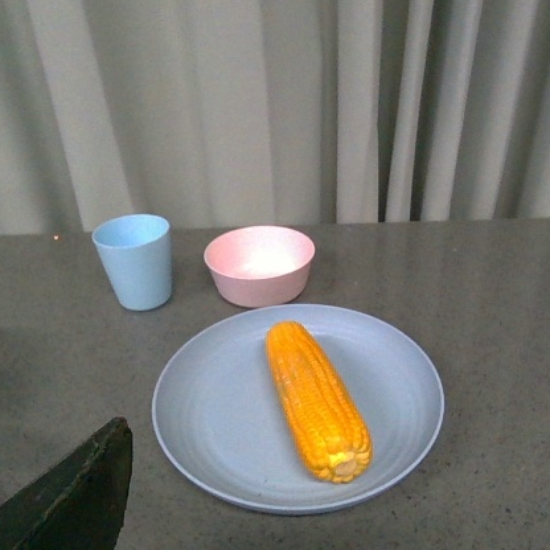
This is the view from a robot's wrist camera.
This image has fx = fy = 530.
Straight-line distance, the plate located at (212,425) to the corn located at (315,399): 9.3 centimetres.
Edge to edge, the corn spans 4.9 centimetres.
